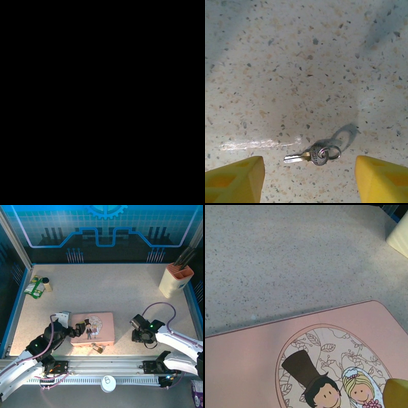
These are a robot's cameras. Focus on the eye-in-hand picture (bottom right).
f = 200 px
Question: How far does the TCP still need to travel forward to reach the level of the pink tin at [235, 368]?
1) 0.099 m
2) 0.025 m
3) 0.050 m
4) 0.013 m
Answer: 3) 0.050 m

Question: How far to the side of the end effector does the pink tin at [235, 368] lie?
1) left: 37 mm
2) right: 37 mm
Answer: 1) left: 37 mm

